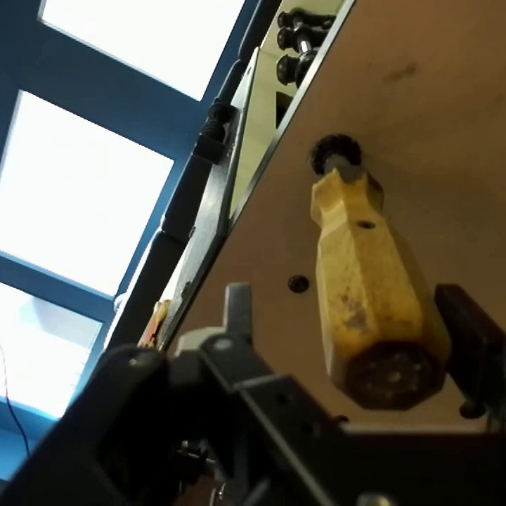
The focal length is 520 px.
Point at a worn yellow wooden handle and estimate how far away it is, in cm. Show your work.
Location: (372, 294)
Endpoints: (319, 310), (417, 268)
Span in the image = √((417 − 319)² + (310 − 268)²) = 107 px
Actual span ≈ 3.4 cm
Depth = focal length × actual span ÷ span in the image = 520 × 3.4 ÷ 107 = 16.5 cm
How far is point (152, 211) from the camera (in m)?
4.599
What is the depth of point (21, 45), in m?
3.924
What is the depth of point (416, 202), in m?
0.311
